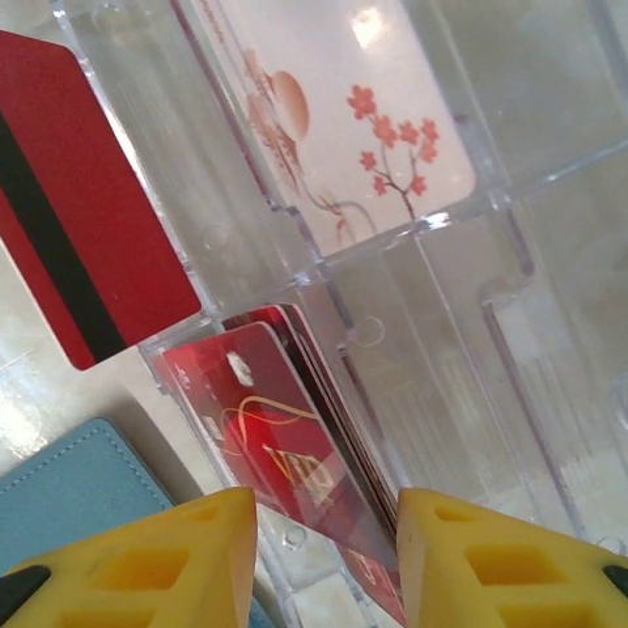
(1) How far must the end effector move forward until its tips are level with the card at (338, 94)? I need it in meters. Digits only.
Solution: 0.023
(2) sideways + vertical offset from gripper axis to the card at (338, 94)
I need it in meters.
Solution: right by 0.002, then up by 0.069
